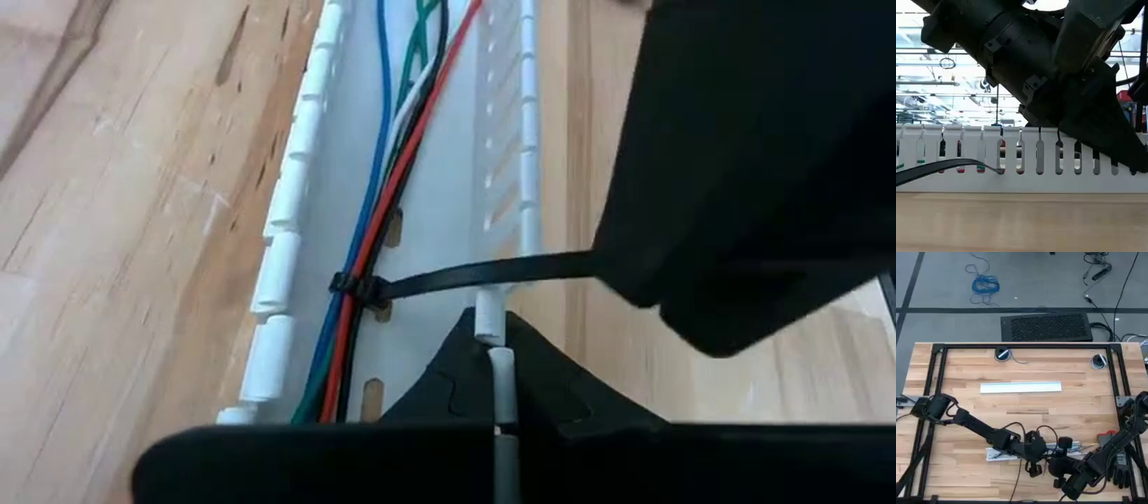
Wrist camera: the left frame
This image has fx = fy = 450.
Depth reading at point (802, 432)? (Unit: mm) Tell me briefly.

Around 36 mm.

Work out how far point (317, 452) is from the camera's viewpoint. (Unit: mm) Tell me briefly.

About 35 mm from the camera.

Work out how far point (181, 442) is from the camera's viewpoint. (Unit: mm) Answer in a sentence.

Its depth is about 35 mm.

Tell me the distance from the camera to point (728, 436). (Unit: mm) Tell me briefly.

35 mm.

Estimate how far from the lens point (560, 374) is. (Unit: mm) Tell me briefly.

Roughly 73 mm from the viewpoint.

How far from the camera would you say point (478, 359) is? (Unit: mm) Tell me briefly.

Somewhere near 79 mm.

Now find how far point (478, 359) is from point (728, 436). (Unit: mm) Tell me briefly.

Best guess: 47 mm.

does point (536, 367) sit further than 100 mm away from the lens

no

